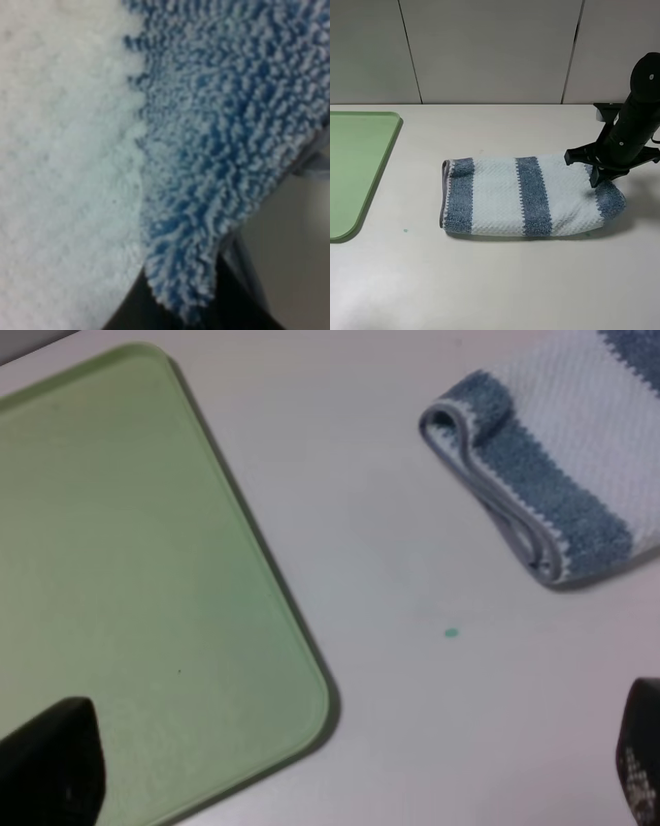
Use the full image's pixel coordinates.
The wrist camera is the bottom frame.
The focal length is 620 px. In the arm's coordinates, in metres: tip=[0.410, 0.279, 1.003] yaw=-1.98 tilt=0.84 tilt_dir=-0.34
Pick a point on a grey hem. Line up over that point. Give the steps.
Grey hem: pixel (489, 505)
Spot straight below the gripper: (376, 825)
Gap right in the image ≈ 0.084 m
Gap up in the image ≈ 0.201 m
Image right, in the arm's axes = (cos(yaw), sin(yaw)) = (cos(-1.98), sin(-1.98)) = (-0.398, -0.917)
Image up, in the arm's axes = (-sin(yaw), cos(yaw)) = (0.917, -0.398)
Move = gap right * image right + gap up * image up = 0.084 * (-0.398, -0.917) + 0.201 * (0.917, -0.398) = (0.151, -0.157) m
Target = tip + move = (0.410, 0.279) + (0.151, -0.157) = (0.561, 0.122) m
Length of the move = sqrt(0.151^2 + (-0.157)^2) = 0.218 m
Lined up before moving (within 0.02 m)? 0.218 >= 0.02, so no
